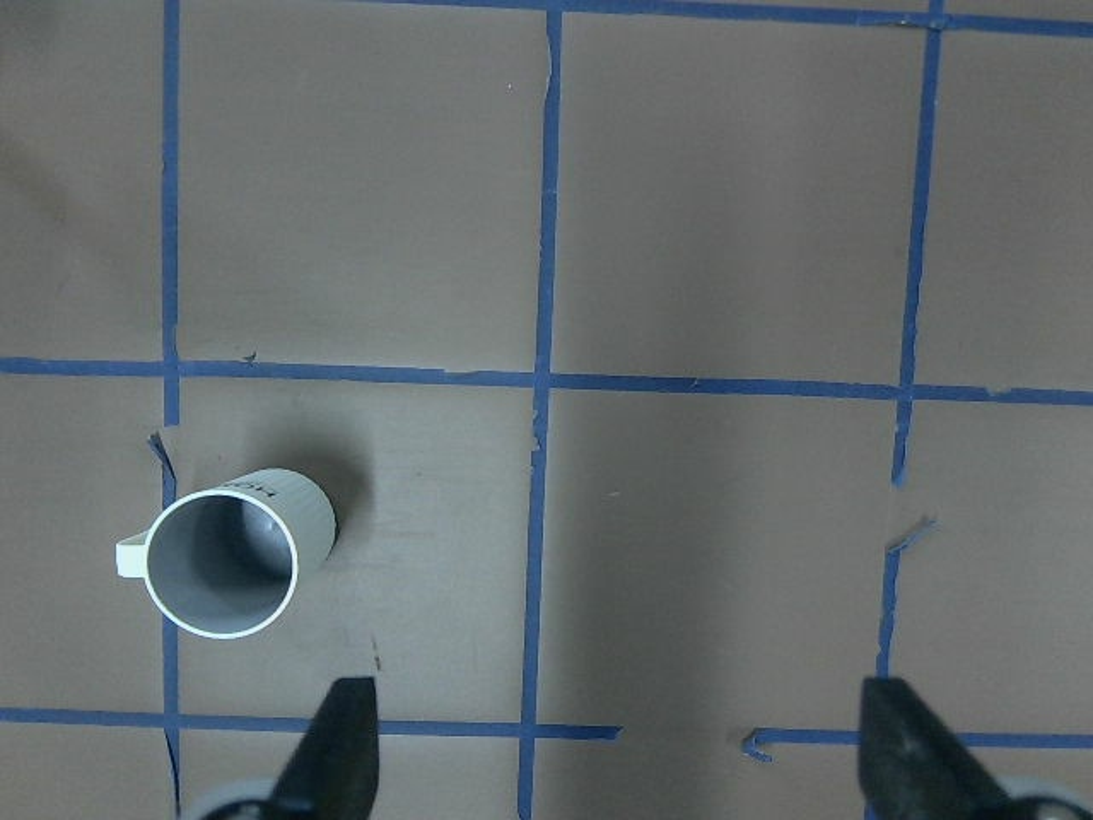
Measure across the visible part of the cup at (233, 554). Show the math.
True span ~ 11.5 cm
Opposite edges: (159, 607), (322, 491)
Span in pixels = sqrt((322 - 159)**2 + (607 - 491)**2) = 200 px
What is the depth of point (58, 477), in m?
0.522
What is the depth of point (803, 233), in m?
0.514
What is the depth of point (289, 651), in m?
0.535
